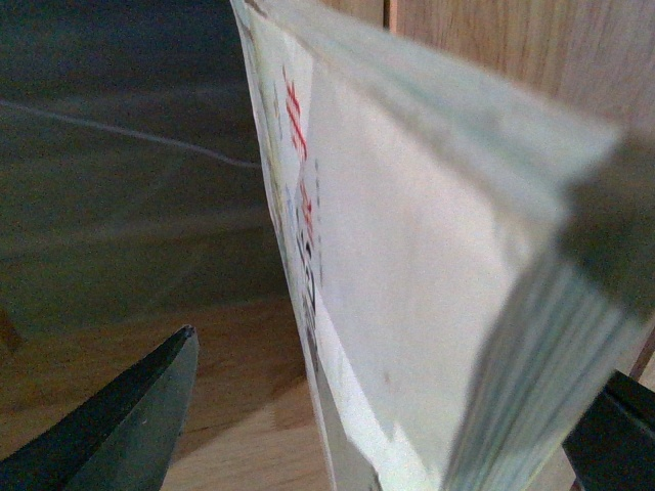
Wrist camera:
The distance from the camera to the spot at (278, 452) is 12.5 in.
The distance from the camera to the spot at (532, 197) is 2.4 in.
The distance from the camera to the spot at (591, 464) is 3.2 in.
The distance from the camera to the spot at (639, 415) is 2.8 in.
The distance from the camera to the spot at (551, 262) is 2.3 in.
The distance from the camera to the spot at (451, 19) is 4.0 in.
